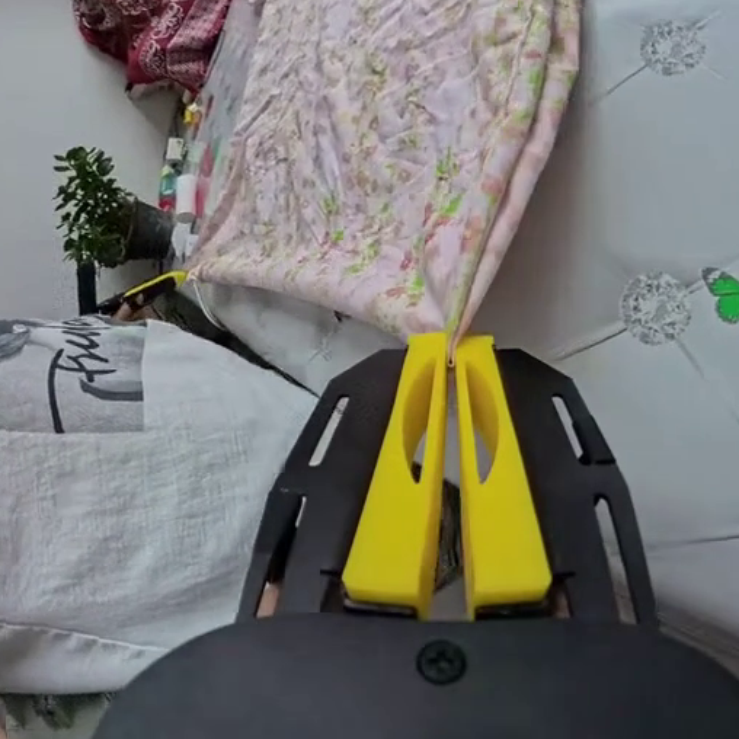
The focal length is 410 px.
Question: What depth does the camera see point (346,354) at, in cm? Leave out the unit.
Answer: 36

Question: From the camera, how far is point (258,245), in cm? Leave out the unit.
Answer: 55

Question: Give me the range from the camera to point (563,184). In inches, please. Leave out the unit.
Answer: 7

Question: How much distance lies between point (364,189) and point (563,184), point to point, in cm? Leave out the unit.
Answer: 19

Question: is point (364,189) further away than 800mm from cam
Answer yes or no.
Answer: No

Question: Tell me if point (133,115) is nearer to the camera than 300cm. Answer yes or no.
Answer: Yes

